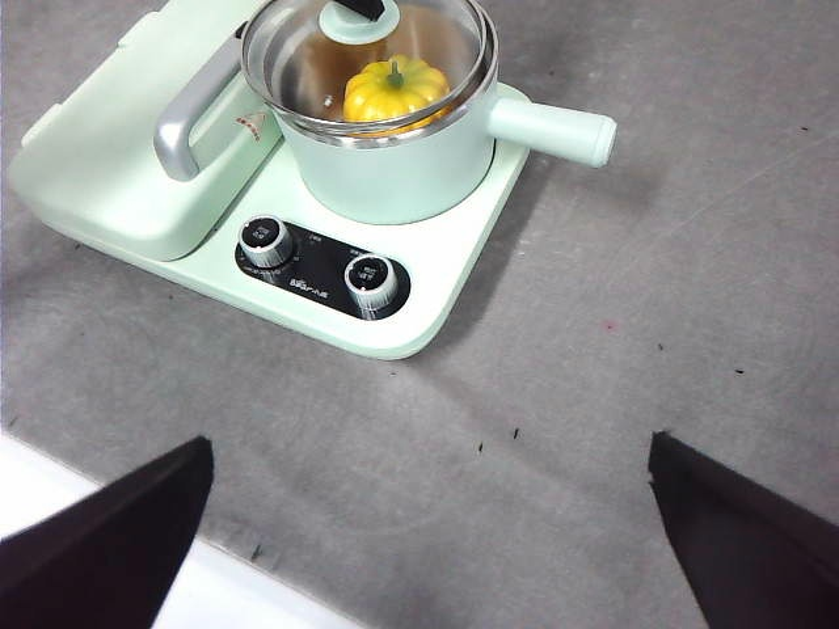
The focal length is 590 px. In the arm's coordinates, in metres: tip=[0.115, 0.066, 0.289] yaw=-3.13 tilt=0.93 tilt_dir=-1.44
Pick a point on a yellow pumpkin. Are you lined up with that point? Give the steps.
Yellow pumpkin: pixel (391, 88)
Spot straight below the gripper: (495, 600)
Gap right in the image ≈ -0.052 m
Gap up in the image ≈ 0.317 m
Image right, in the arm's axes = (cos(yaw), sin(yaw)) = (cos(-3.13), sin(-3.13)) = (-1.000, -0.012)
Image up, in the arm's axes = (-sin(yaw), cos(yaw)) = (0.012, -1.000)
Move = gap right * image right + gap up * image up = -0.052 * (-1.000, -0.012) + 0.317 * (0.012, -1.000) = (0.056, -0.316) m
Goal = tip + move = (0.115, 0.066) + (0.056, -0.316) = (0.171, -0.250) m
Length of the move = sqrt(0.056^2 + (-0.316)^2) = 0.321 m
Lined up (within 0.02 m)? 0.321 >= 0.02, so no
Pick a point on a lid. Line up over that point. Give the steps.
Lid: pixel (342, 71)
Spot straight below the gripper: (495, 600)
Gap right in the image ≈ -0.092 m
Gap up in the image ≈ 0.349 m
Image right, in the arm's axes = (cos(yaw), sin(yaw)) = (cos(-3.13), sin(-3.13)) = (-1.000, -0.012)
Image up, in the arm's axes = (-sin(yaw), cos(yaw)) = (0.012, -1.000)
Move = gap right * image right + gap up * image up = -0.092 * (-1.000, -0.012) + 0.349 * (0.012, -1.000) = (0.096, -0.348) m
Goal = tip + move = (0.115, 0.066) + (0.096, -0.348) = (0.211, -0.282) m
Length of the move = sqrt(0.096^2 + (-0.348)^2) = 0.361 m
Already lined up (within 0.02 m)? 0.361 >= 0.02, so no
